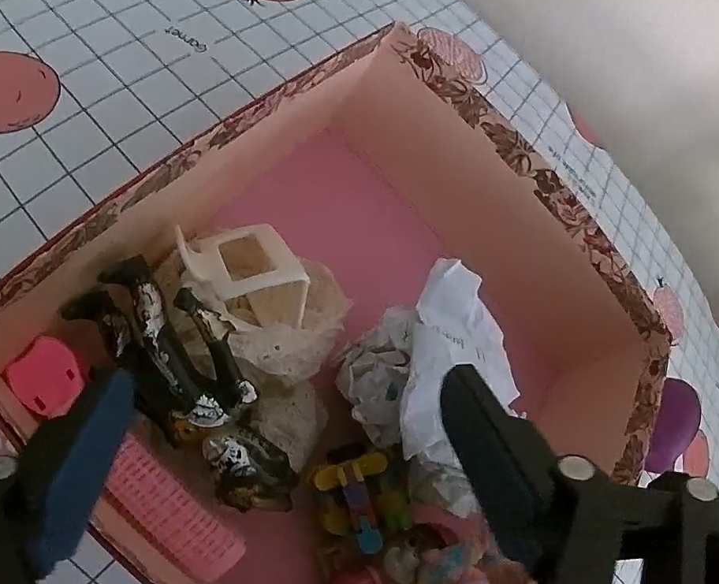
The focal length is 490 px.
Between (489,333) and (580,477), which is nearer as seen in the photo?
(580,477)

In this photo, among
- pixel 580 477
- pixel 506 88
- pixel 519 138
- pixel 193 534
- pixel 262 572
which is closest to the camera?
pixel 580 477

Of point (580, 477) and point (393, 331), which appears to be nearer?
point (580, 477)

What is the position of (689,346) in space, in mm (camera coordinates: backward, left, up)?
(-426, -352, -66)

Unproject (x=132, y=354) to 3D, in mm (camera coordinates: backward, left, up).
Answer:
(-152, 77, -23)

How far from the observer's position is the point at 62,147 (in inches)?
7.95

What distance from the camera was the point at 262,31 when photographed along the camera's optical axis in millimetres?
291

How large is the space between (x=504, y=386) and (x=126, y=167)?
20.3 cm

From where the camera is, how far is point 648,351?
0.24m

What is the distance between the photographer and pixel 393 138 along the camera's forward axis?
0.26 m

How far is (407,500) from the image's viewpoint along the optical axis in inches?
7.65

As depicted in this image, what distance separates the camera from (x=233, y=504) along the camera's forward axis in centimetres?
15.4

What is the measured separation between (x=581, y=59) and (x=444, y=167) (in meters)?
0.34

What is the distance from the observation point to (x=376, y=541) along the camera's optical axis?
180 millimetres

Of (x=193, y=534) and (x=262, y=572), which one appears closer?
(x=193, y=534)

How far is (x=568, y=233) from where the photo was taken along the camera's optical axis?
23.9 cm

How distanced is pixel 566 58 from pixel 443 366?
1.486 ft

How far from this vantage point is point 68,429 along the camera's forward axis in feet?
0.25

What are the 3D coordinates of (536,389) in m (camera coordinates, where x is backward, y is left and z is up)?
(-0.286, -0.111, -0.062)

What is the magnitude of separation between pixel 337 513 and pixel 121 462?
0.296 feet

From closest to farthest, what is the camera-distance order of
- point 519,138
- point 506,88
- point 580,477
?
point 580,477 < point 519,138 < point 506,88

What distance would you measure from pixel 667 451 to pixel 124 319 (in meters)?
0.36

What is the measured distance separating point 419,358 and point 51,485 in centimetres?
12.6
